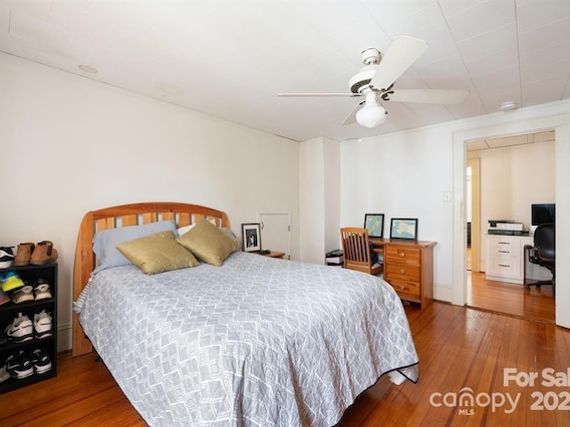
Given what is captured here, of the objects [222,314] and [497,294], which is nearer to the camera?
[222,314]

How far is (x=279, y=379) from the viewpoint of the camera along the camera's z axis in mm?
1079

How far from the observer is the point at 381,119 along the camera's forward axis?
1.74 m

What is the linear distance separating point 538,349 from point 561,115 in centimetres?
237

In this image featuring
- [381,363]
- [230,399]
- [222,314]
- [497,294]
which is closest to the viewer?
[230,399]

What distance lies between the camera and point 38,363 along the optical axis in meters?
1.95

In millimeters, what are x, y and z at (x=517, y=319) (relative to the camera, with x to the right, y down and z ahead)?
(2571, 1172, 3029)

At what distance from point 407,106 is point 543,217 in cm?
323

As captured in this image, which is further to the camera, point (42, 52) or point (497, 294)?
point (497, 294)

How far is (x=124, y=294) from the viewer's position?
5.44 ft

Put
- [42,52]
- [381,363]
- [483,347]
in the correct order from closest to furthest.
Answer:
[381,363] < [42,52] < [483,347]

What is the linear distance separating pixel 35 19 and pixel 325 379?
2659 mm

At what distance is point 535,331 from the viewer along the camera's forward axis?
2.72 meters

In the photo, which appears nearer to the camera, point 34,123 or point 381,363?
point 381,363

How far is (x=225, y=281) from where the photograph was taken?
74.2 inches

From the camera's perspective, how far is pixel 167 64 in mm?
2186

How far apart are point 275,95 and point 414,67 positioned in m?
1.26

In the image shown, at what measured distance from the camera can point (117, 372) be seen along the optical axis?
1517 mm

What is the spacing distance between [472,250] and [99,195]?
19.7 ft

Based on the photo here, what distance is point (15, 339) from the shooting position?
1.87m

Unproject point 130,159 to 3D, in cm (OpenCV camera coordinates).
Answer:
(-149, -52, 267)

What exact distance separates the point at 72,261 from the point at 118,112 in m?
1.40

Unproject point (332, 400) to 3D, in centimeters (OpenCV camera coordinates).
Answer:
(22, 88, 129)
